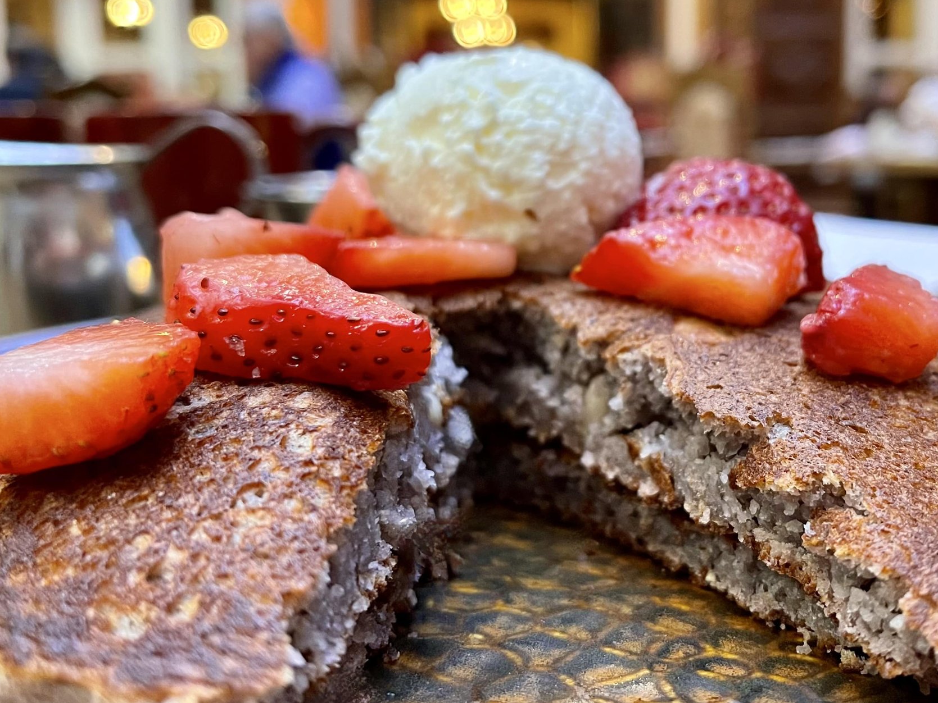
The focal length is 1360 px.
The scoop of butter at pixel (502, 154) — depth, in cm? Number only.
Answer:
22.9
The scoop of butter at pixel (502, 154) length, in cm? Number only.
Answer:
4.9
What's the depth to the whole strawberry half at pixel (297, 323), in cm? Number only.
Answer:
17.8
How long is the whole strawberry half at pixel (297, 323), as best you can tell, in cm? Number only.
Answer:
3.5
